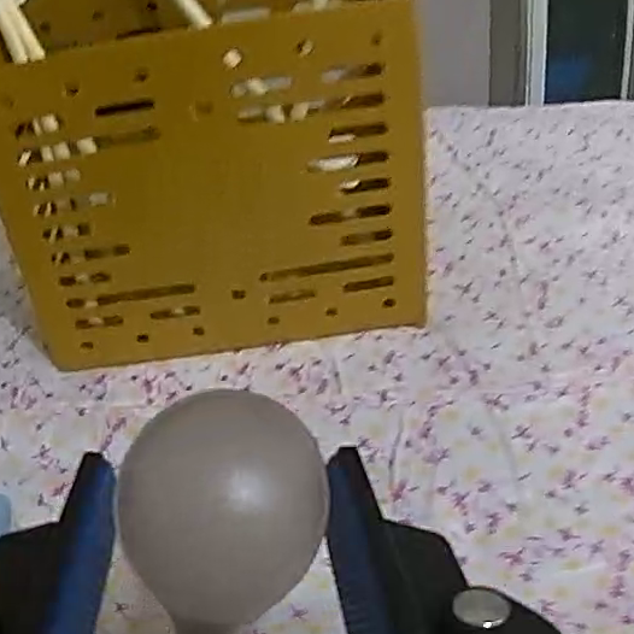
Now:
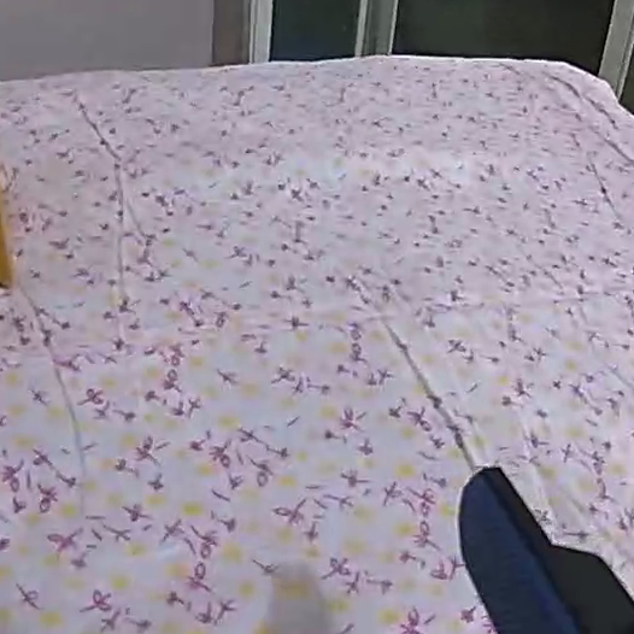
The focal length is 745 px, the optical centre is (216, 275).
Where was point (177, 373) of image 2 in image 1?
[587, 412]
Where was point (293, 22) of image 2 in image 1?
[568, 27]
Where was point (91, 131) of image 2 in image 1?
[466, 175]
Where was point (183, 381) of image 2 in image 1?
[593, 420]
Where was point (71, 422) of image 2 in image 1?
[507, 455]
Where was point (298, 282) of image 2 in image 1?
out of view
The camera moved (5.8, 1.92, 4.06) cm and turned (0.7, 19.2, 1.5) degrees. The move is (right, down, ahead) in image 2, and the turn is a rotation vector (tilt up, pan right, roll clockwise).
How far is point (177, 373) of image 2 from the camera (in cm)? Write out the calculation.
Same point in image 1: (587, 412)
Lens distortion: too large to triangulate
Depth by eye ≈ 21.9 cm
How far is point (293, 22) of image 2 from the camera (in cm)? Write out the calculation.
Same point in image 1: (568, 27)
Lens distortion: too large to triangulate
Depth by eye ≈ 134.2 cm
